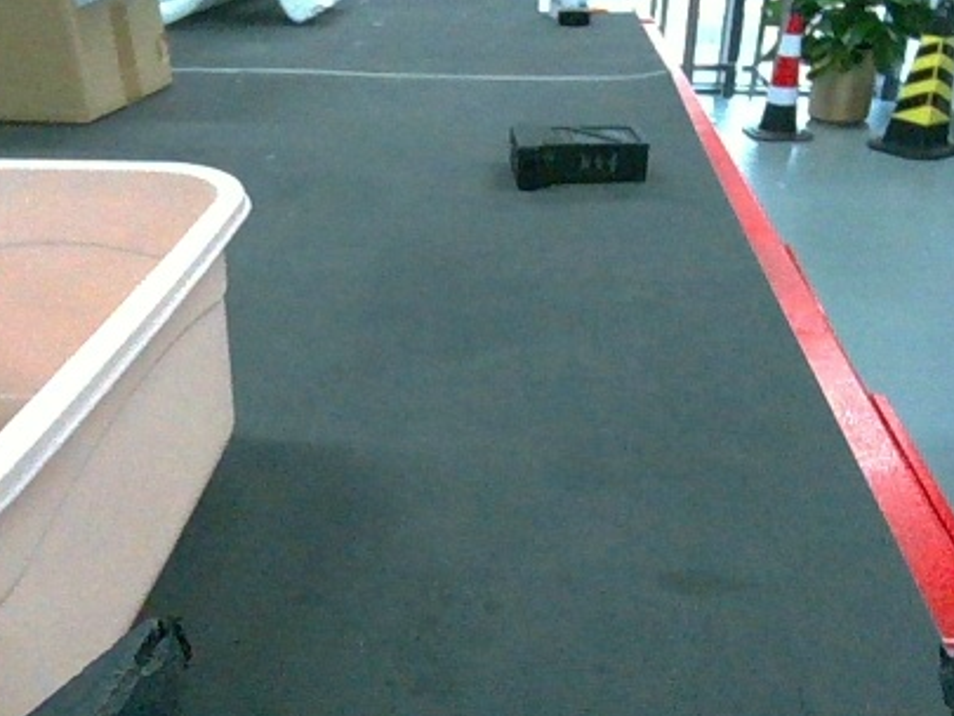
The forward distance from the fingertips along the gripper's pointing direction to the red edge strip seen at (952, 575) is 0.28 m.
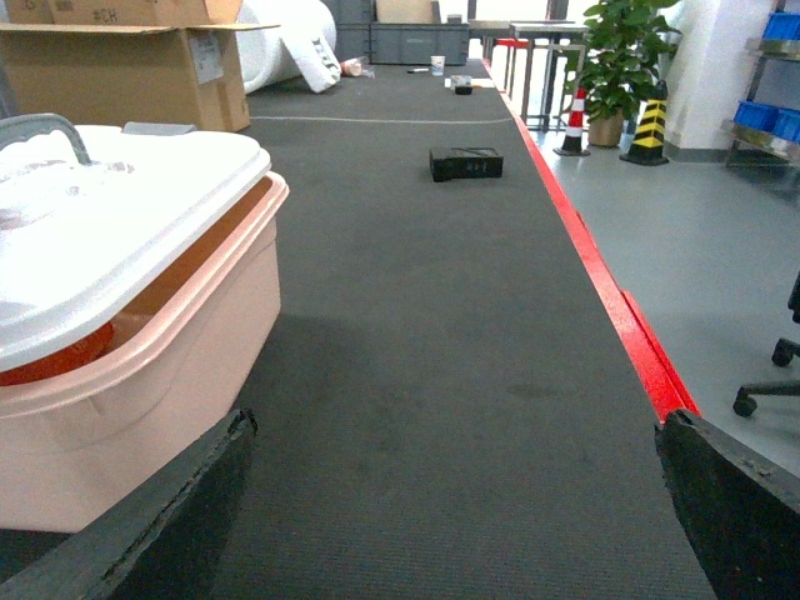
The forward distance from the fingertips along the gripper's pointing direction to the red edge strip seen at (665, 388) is 0.28 m.
